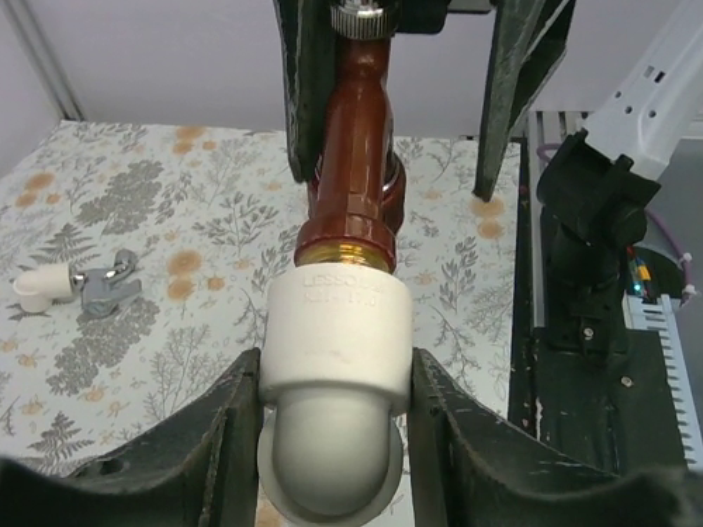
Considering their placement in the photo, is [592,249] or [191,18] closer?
[592,249]

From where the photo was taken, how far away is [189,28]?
2.563 feet

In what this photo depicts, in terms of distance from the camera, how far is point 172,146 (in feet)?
2.623

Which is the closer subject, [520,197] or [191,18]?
[520,197]

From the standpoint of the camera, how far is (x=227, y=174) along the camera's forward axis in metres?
0.738

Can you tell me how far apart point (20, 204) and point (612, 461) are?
75.5 centimetres

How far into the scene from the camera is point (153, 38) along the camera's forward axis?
80.3 centimetres

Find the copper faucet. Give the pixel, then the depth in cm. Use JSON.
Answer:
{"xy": [352, 152], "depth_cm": 15.3}

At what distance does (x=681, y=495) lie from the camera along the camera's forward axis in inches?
1.29

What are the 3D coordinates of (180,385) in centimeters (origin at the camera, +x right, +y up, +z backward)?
(-16.1, -11.5, -51.2)

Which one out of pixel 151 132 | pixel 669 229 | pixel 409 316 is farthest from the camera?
pixel 151 132

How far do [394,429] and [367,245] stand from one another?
45 mm

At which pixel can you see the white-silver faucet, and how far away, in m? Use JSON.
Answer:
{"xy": [78, 284], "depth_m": 0.585}

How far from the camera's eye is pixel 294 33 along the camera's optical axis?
0.558 ft

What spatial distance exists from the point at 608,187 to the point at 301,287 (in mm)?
388

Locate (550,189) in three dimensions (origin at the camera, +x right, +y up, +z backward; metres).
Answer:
(0.173, 0.064, -0.484)

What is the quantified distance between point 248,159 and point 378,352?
677mm

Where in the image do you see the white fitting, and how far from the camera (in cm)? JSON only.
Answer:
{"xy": [338, 328], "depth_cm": 12.0}

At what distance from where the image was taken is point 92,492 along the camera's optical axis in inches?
1.70

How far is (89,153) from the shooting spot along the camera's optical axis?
805 mm
